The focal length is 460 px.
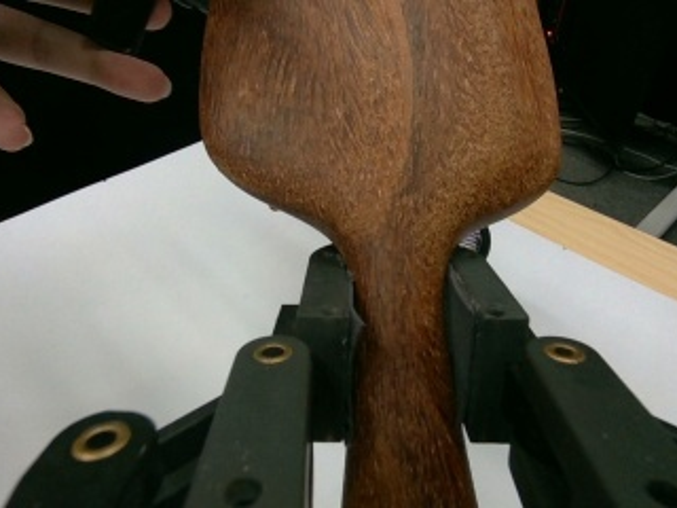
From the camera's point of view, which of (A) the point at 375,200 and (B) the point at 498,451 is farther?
(B) the point at 498,451

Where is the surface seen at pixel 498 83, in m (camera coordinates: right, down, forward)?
(0.032, -0.034, 0.090)

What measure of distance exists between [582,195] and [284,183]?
163.1cm

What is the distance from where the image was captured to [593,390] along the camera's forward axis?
0.198ft

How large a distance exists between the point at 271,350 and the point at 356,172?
40 millimetres

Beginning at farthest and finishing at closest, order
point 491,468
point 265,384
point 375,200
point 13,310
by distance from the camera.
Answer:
point 13,310 → point 491,468 → point 375,200 → point 265,384

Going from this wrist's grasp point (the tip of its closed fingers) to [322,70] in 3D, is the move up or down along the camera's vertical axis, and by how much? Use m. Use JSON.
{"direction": "up", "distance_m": 0.043}

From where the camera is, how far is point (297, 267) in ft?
1.28

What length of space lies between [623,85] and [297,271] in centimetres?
151.0

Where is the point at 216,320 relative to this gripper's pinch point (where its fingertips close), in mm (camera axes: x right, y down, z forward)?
(-105, 44, 240)

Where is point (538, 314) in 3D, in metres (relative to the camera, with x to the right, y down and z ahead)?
(0.150, 0.045, 0.339)

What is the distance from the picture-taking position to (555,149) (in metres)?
0.09

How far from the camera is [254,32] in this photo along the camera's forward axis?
0.09 m

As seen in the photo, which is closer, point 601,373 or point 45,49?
point 601,373

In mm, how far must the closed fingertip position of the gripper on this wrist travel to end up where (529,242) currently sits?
327

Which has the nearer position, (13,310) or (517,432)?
(517,432)

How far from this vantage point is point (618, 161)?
1.61 metres

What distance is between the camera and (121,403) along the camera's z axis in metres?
0.30

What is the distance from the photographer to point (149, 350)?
0.34 metres

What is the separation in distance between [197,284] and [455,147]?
0.33 m

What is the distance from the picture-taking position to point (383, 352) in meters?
0.09

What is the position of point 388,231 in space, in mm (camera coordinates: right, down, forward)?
(10, -4, 90)

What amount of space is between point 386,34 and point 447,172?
3.0 centimetres

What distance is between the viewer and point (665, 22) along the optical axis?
121.1 centimetres

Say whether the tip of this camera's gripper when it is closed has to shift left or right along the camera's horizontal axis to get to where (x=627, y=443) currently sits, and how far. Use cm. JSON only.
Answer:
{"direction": "right", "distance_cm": 2.0}

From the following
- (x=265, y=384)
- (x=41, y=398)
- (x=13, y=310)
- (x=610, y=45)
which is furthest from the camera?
(x=610, y=45)

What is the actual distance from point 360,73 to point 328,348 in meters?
0.05
